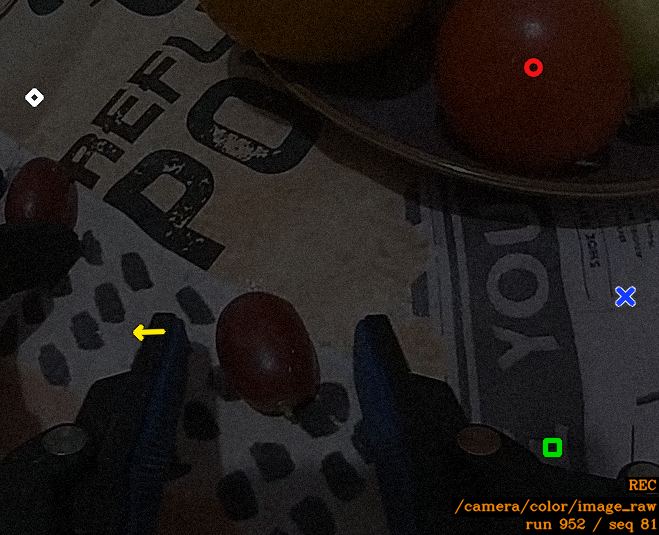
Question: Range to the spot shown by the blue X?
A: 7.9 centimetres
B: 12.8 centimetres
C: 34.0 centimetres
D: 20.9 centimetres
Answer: B: 12.8 centimetres

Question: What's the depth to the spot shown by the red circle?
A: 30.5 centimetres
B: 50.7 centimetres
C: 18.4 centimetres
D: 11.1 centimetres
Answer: D: 11.1 centimetres

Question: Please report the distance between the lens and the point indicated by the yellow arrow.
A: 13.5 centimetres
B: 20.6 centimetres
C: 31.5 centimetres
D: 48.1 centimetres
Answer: A: 13.5 centimetres

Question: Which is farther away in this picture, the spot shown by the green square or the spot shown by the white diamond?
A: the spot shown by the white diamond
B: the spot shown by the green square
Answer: A: the spot shown by the white diamond

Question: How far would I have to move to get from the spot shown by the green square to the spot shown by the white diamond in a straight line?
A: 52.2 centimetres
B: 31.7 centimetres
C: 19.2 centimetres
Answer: C: 19.2 centimetres

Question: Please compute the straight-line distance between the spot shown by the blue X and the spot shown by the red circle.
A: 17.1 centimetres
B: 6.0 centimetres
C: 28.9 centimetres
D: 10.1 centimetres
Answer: B: 6.0 centimetres

